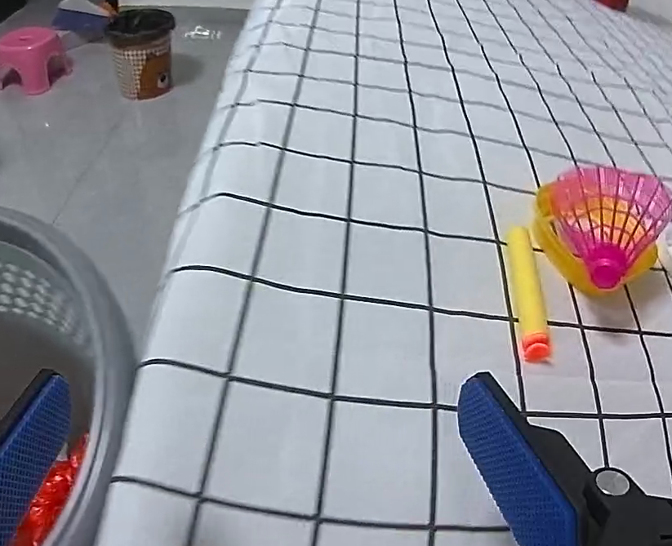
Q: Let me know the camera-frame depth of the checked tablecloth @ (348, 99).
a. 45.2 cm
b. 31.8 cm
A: b.
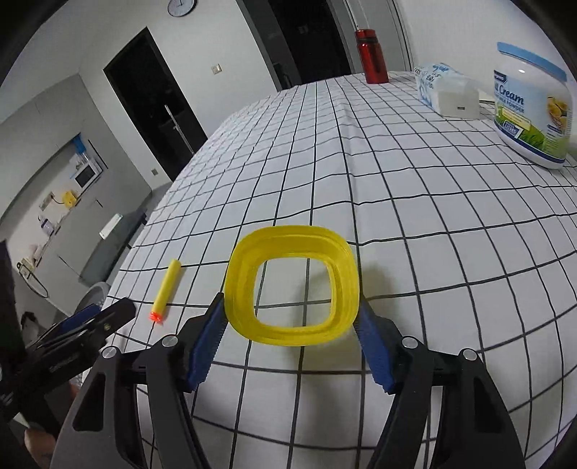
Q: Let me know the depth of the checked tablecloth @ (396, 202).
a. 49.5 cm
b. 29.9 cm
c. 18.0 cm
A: c.
